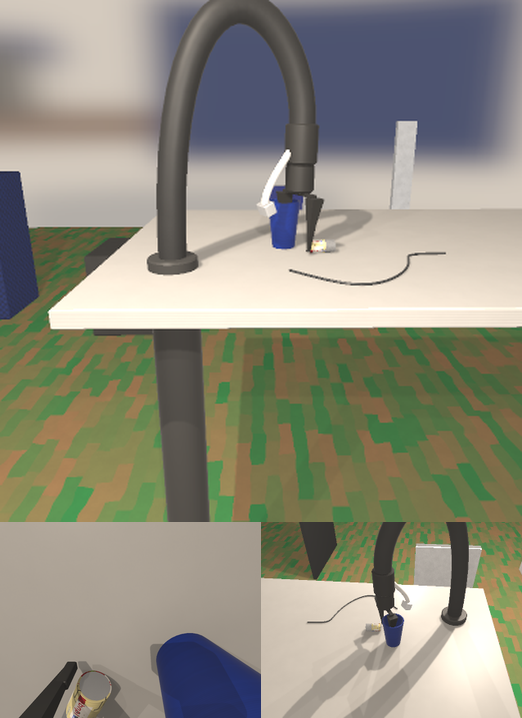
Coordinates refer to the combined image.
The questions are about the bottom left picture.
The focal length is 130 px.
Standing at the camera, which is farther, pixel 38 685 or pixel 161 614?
pixel 38 685

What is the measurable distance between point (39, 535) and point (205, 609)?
0.363ft

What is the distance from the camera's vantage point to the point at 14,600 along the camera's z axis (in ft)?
0.26

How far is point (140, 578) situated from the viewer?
78 mm

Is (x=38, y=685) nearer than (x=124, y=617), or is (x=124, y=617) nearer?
(x=124, y=617)

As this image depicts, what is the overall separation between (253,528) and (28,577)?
13.3 centimetres

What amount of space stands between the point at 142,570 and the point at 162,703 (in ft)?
0.41

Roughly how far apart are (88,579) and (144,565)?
35mm

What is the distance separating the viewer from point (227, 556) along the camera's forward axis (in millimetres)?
75

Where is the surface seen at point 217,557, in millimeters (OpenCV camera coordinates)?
(52, -37, 75)

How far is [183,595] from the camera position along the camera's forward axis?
8.3 centimetres

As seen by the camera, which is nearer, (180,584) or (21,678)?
(180,584)

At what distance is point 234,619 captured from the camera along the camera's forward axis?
91mm

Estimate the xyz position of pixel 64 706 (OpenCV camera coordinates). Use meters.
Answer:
(-0.064, 0.083, 0.121)

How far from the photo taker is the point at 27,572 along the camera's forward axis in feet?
0.24

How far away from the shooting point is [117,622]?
89mm

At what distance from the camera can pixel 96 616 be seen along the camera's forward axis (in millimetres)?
86
